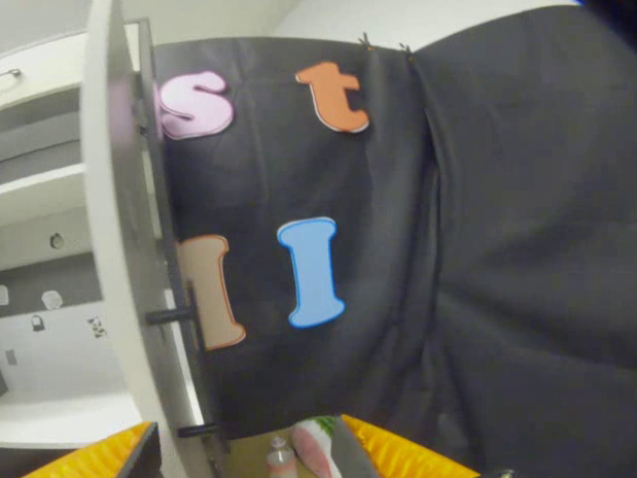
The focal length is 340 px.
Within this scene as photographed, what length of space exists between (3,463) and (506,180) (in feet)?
3.943

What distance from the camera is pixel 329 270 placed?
680 mm

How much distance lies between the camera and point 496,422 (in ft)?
1.832

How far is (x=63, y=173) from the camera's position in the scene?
1.161ft

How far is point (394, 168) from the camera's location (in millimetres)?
718

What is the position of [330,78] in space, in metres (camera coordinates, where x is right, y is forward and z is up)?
(0.051, 0.709, 0.431)

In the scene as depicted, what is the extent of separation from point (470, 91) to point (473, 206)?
11.90 inches

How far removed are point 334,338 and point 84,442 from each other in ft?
1.841

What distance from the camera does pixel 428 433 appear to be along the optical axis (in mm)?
772

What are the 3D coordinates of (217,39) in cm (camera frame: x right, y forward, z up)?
(-20.7, 67.6, 58.6)

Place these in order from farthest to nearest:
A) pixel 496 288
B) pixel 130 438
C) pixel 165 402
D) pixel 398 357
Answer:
1. pixel 398 357
2. pixel 496 288
3. pixel 165 402
4. pixel 130 438

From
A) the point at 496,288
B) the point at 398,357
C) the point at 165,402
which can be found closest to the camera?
the point at 165,402

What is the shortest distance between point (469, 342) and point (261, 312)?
18.29 inches

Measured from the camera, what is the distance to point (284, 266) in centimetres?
65.9

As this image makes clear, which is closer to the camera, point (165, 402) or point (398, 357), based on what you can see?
point (165, 402)

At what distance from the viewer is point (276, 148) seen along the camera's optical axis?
26.18 inches

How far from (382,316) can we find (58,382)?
0.789m

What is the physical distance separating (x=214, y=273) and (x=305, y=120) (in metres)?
0.418

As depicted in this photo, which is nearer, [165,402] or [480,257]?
[165,402]

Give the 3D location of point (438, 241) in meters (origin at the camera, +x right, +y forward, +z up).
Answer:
(0.279, 0.734, 0.002)

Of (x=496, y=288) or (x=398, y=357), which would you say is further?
(x=398, y=357)

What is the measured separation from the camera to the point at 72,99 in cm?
38.1

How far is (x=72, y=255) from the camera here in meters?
0.571
